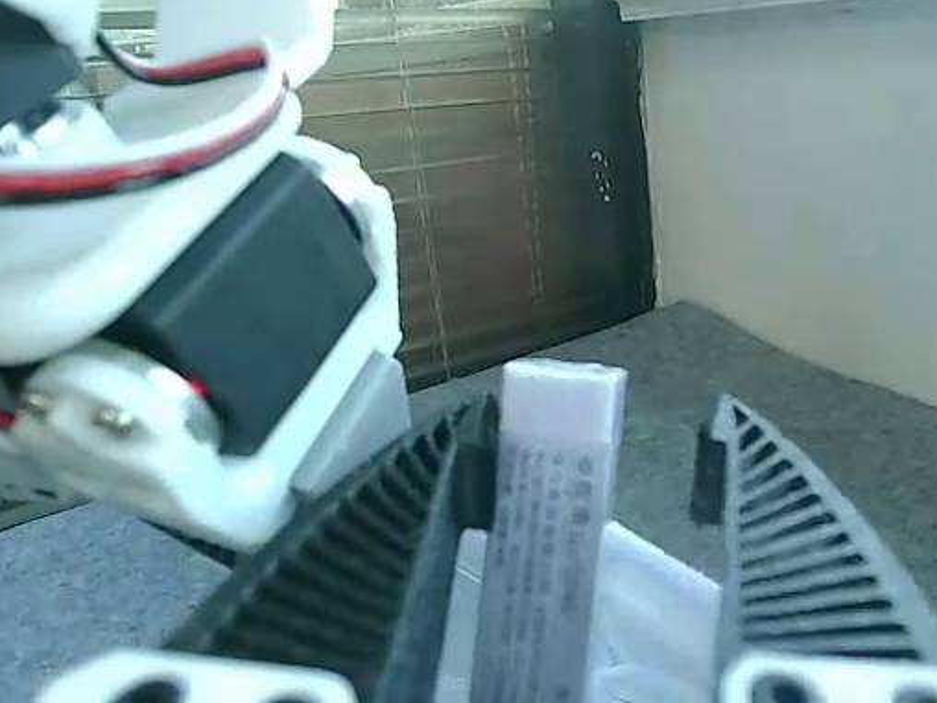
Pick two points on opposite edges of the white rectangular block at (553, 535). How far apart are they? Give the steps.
Real size ≈ 1.5 cm
Edges: (492, 529), (600, 540)
Size in the image = √((600 - 492)² + (540 - 529)²) = 109 px
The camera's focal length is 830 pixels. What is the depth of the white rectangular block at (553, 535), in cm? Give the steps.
Depth = focal length × real size / size in the image = 830 × 1.5 / 109 = 11.4 cm
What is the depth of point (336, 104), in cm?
58.4
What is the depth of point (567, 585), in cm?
11.5
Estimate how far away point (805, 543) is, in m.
0.091
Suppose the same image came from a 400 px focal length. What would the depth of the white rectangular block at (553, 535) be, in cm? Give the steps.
Depth = focal length × real size / size in the image = 400 × 1.5 / 109 = 5.5 cm
